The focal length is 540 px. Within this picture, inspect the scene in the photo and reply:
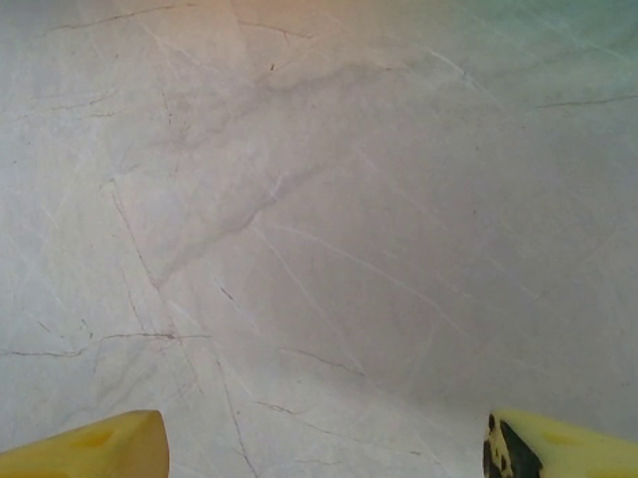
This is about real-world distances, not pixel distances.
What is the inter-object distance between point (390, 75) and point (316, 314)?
2.77 inches

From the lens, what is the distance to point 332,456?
143 mm

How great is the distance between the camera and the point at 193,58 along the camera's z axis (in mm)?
177

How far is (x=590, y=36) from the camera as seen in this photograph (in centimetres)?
13.4

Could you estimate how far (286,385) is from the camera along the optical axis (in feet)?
0.49

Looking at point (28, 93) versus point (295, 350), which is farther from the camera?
point (28, 93)

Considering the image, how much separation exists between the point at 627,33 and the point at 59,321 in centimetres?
19.0

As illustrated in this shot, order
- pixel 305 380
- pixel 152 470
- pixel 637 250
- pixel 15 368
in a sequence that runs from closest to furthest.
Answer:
pixel 152 470 < pixel 637 250 < pixel 305 380 < pixel 15 368

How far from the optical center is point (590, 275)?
127mm

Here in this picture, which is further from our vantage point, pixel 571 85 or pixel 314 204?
pixel 314 204

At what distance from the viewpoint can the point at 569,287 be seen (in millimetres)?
129

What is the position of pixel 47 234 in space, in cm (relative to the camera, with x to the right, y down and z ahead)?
(-9.7, -0.2, 18.9)

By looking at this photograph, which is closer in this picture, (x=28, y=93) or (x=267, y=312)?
(x=267, y=312)

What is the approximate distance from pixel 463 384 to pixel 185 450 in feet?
0.28

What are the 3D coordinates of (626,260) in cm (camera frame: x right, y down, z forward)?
(7.2, 0.5, 12.5)

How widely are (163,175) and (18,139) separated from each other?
0.229ft

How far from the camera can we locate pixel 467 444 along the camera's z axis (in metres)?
0.13

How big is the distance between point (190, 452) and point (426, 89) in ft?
0.41

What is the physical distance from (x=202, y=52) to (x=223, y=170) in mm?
42

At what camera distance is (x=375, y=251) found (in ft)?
0.48

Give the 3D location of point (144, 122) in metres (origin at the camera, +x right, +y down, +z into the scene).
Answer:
(-0.059, -0.039, 0.180)

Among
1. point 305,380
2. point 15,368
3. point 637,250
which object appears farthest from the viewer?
point 15,368

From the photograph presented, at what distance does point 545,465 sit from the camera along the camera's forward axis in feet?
0.23
